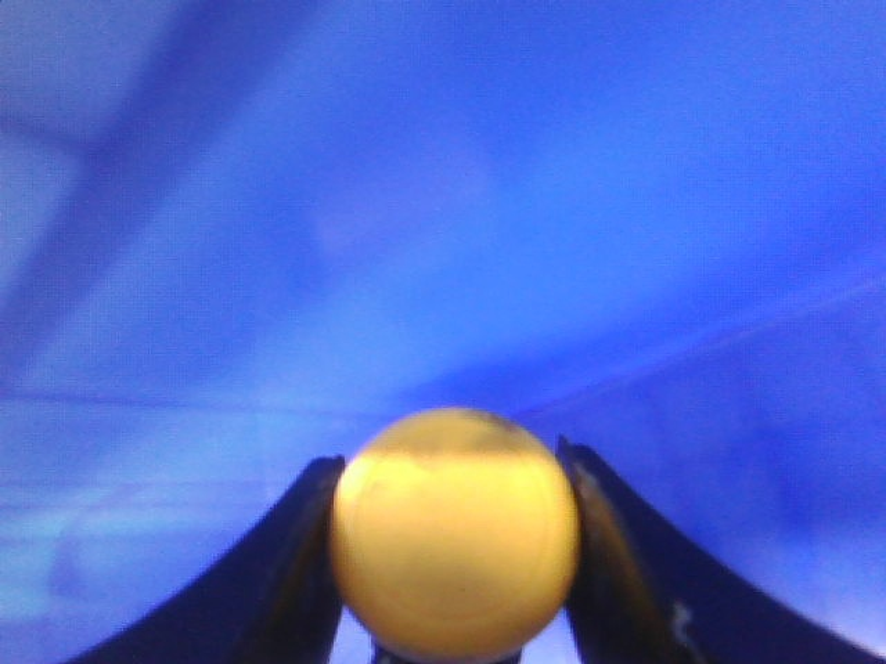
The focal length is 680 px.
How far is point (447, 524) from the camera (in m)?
0.094
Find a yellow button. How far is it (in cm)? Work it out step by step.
Location: (453, 536)
Opposite edges: (331, 536), (577, 536)
Size in the image = 577 − 331 = 246 px
Actual size ≈ 3.5 cm
Distance = focal length × actual size ÷ size in the image = 680 × 3.5 ÷ 246 = 9.7 cm
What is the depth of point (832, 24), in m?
0.070
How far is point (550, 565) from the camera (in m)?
0.093
